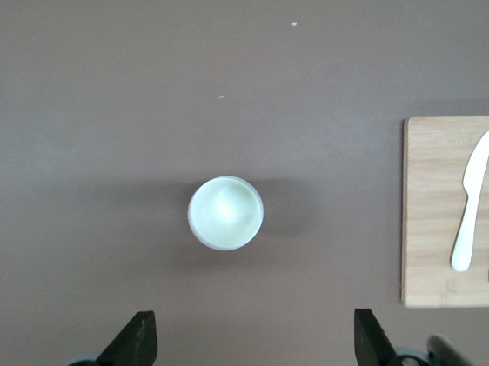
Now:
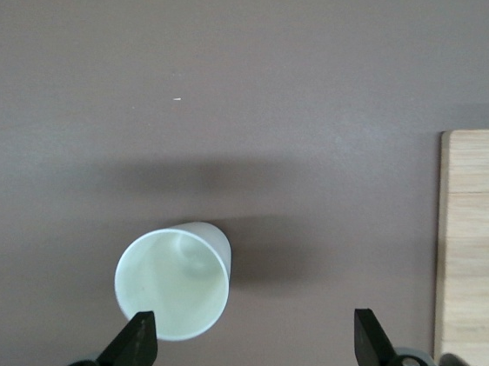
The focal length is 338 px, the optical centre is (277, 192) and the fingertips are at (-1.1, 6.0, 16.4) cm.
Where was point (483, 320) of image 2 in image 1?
[434, 250]
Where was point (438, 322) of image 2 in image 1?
[404, 253]
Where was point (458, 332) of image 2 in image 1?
[417, 259]
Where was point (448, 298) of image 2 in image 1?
[409, 234]
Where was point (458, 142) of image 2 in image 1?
[414, 125]
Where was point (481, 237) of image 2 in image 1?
[431, 191]
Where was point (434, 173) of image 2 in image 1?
[399, 148]
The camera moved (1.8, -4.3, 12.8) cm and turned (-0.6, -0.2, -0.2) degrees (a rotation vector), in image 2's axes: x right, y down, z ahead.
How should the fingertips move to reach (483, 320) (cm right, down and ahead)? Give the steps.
Match in image 1: (434, 250)
Lens distortion: small
Without the rotation = (434, 250) rotated by (0.6, 0.2, 0.2) degrees = (435, 247)
Disparity in y = 247 - 320 = -73 px
Pixels from centre = 247 - 192 = 55 px
Depth = (focal length * move down - pixels from centre * move ahead) / disparity = (338 * (-4.3) - 55 * 12.8) / (-73) = (-1453.4 - 704) / (-73) = -2157.4 / (-73) = 29.6 cm
Right of the camera ≈ 18.4 cm
Down from the camera ≈ 11.3 cm
Offset = (right, down, depth) - fingertips = (18.4, 11.3, 29.6) - (-1.1, 6.0, 16.4) = (19.5, 5.3, 13.2) cm
Is that point where the fingertips would close? no
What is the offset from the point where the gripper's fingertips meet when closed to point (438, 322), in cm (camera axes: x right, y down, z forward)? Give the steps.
Match in image 1: (404, 253)
Lens distortion: small
Without the rotation = (404, 253) rotated by (0.6, 0.2, 0.2) degrees = (405, 250)
Disparity in y = 250 - 322 = -72 px
Pixels from centre = 250 - 192 = 58 px
Depth = (focal length * move down - pixels from centre * move ahead) / disparity = (338 * (-4.3) - 58 * 12.8) / (-72) = (-1453.4 - 742.4) / (-72) = -2195.8 / (-72) = 30.5 cm
Right of the camera ≈ 14.7 cm
Down from the camera ≈ 11.8 cm
Offset = (right, down, depth) - fingertips = (14.7, 11.8, 30.5) - (-1.1, 6.0, 16.4) = (15.8, 5.8, 14.1) cm
Is that point where the fingertips would close? no
